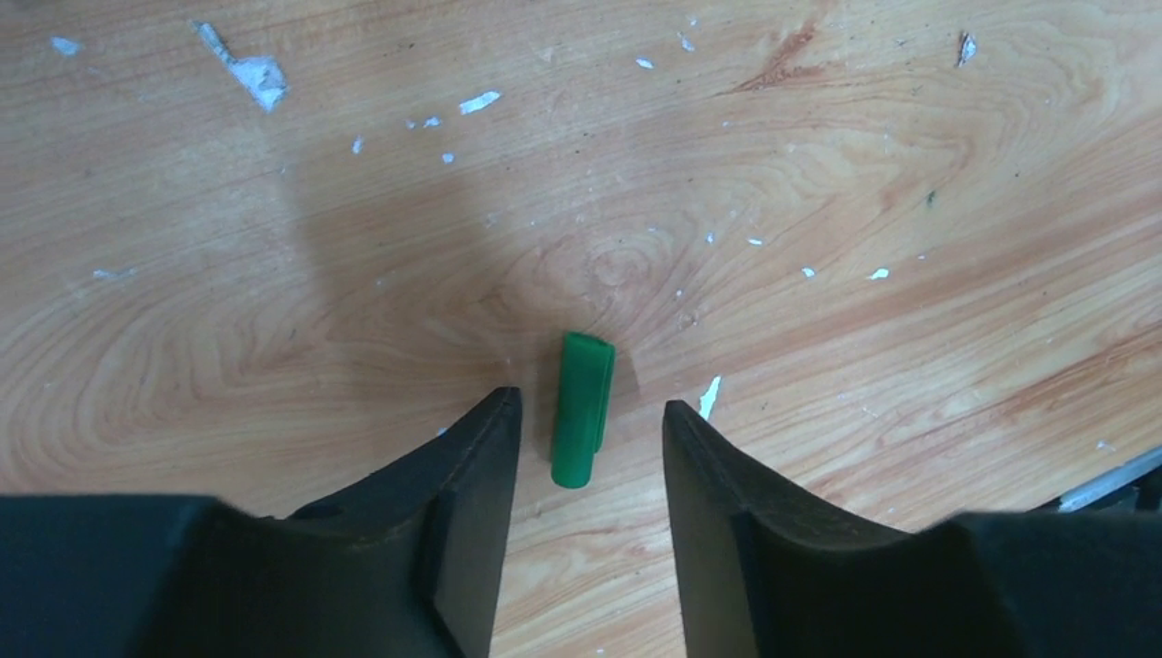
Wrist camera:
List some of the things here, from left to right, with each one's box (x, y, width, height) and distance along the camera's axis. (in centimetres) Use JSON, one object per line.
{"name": "white paint chip", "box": [192, 22, 96, 92], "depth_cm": 11.0}
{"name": "green plastic piece", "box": [551, 332, 64, 156], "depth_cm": 14.8}

